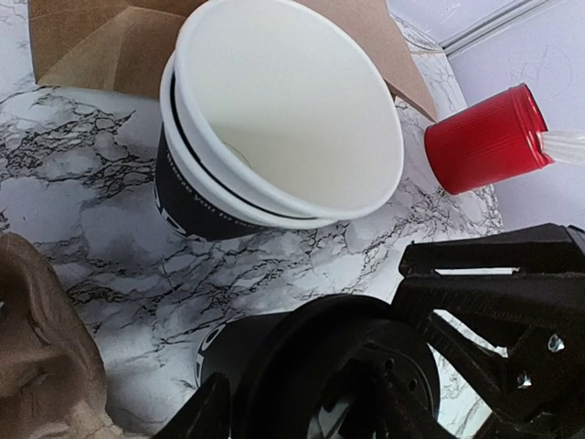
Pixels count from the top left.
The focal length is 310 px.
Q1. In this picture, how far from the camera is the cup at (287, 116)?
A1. 5.8 in.

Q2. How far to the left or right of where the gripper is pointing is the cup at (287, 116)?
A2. 0.3 in to the left.

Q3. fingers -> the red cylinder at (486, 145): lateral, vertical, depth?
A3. 8.7 in to the right, then 1.7 in up, then 10.2 in forward.

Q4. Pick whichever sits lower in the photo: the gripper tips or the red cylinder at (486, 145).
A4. The gripper tips.

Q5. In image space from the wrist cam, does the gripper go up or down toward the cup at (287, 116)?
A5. Up.

